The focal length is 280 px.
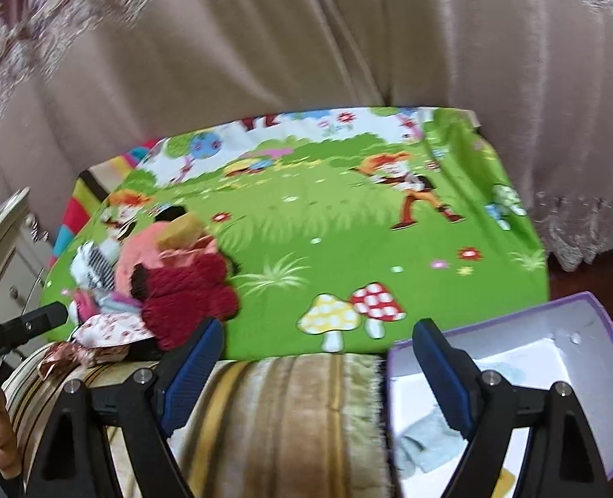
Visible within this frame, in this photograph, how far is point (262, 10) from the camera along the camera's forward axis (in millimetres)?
444

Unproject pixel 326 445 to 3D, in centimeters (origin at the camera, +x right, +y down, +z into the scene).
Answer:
(1.2, 13.0, 15.0)

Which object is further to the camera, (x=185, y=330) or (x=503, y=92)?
(x=503, y=92)

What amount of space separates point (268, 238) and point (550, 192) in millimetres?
867

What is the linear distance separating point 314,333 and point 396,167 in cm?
38.0

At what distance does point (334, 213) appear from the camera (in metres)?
0.434

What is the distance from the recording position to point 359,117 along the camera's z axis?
0.669 meters

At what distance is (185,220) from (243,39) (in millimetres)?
478

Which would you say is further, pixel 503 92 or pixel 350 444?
pixel 503 92

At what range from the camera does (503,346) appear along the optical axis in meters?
0.293

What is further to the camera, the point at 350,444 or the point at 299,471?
the point at 350,444

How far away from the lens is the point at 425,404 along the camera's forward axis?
9.86 inches

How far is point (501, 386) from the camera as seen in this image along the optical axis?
0.060 meters

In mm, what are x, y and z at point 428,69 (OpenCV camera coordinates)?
(295, -440, 536)

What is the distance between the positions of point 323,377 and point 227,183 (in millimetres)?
479

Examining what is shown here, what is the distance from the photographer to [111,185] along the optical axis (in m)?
0.555

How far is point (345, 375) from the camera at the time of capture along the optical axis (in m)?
0.221
